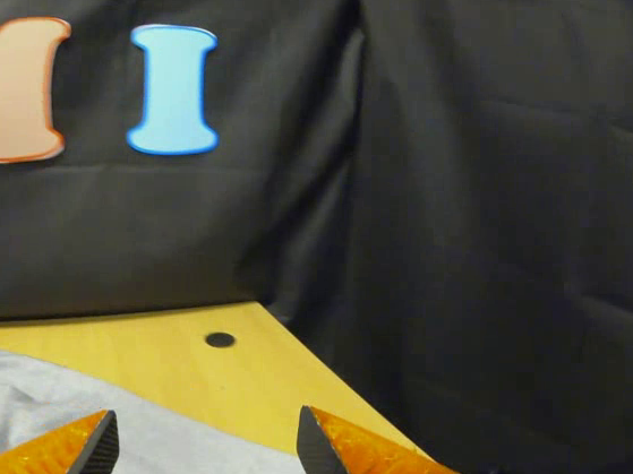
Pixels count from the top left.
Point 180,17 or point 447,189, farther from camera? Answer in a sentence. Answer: Comparing how far point 180,17 and point 447,189 are from the camera, the farther is point 447,189.
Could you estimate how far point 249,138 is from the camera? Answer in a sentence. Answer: Relative to the camera, point 249,138 sits at a depth of 31.4 inches.
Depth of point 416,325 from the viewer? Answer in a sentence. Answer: In this image, the depth of point 416,325 is roughly 38.7 inches.
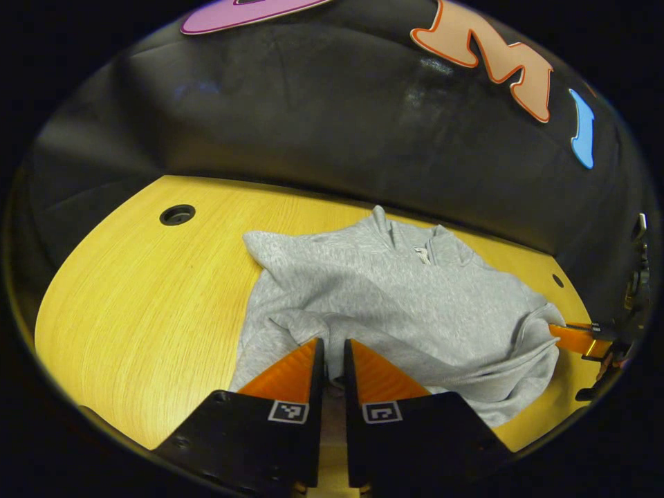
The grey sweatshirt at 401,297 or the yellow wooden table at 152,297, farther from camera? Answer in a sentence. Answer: Comparing how far the grey sweatshirt at 401,297 and the yellow wooden table at 152,297 are from the camera, the farther is the grey sweatshirt.
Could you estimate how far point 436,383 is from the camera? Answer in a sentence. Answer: Relative to the camera, point 436,383 sits at a depth of 5.1 inches.
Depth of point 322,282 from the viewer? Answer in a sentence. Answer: In this image, the depth of point 322,282 is roughly 7.9 inches.
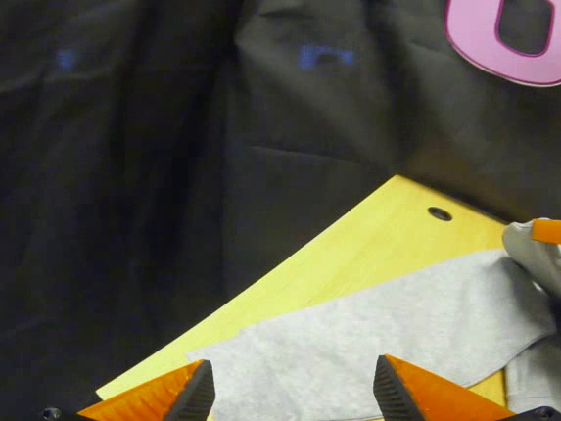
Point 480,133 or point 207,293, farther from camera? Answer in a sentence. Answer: Comparing how far point 480,133 and point 207,293 are from the camera, the farther is point 207,293.
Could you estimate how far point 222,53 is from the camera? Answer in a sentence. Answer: Relative to the camera, point 222,53 sits at a depth of 21.1 inches.
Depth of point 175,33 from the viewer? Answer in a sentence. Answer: In this image, the depth of point 175,33 is roughly 16.6 inches.
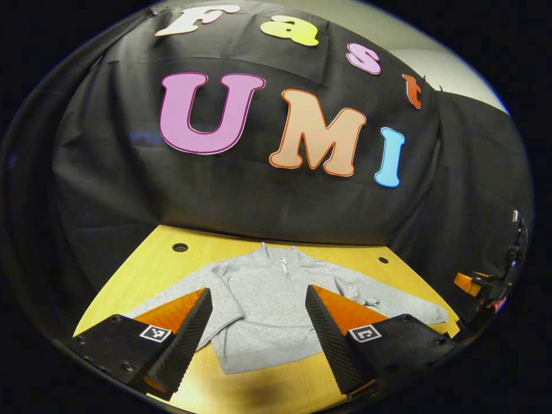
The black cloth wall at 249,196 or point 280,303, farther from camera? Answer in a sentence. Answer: Comparing how far the black cloth wall at 249,196 and point 280,303 are from the camera, the farther is the black cloth wall at 249,196.
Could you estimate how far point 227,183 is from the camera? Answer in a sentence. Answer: Relative to the camera, point 227,183 sits at a depth of 22.4 inches.
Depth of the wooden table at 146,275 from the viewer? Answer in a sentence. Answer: In this image, the depth of the wooden table at 146,275 is roughly 14.6 inches.
